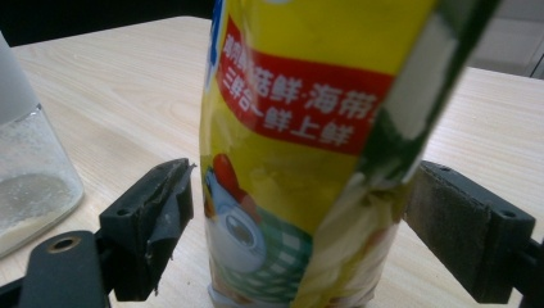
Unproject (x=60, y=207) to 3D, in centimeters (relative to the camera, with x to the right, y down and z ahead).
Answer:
(-12.6, 3.2, 16.6)

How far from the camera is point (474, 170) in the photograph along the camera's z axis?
0.711 feet

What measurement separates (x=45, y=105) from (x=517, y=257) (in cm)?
38.3

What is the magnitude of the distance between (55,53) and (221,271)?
1.689 feet

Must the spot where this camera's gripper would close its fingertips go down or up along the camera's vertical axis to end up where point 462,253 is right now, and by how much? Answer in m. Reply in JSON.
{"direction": "down", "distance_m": 0.019}

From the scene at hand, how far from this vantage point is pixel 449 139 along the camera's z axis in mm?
252

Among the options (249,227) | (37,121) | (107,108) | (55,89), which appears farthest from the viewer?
(55,89)

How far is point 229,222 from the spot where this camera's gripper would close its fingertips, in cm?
4.9

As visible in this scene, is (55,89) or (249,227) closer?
(249,227)

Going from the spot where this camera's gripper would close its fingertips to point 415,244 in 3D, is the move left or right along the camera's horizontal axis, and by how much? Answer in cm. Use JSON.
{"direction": "right", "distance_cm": 7.3}

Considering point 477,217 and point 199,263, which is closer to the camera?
point 477,217

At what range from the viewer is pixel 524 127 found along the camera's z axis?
271mm

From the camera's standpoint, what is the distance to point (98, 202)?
0.595 ft

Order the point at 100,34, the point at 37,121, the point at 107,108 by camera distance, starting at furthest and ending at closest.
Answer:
the point at 100,34, the point at 107,108, the point at 37,121

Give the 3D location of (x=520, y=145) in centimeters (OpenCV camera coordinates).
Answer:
(22.0, -0.7, 24.5)

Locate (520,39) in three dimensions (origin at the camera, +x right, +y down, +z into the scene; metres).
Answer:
(1.022, -0.471, 1.140)

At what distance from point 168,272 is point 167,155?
0.106 meters

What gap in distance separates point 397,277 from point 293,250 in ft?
0.348

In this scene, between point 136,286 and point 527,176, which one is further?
point 527,176

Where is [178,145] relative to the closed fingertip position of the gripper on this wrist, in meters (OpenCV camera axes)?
(-0.087, -0.014, 0.125)

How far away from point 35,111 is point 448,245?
187 mm

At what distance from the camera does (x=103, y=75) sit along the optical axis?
366mm

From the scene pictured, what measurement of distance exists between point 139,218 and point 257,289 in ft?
0.134

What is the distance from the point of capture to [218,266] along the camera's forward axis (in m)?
0.080

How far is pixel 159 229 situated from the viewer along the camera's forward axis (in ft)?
0.240

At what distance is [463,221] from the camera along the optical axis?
6.9 centimetres

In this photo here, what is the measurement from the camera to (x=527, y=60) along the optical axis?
1173 millimetres
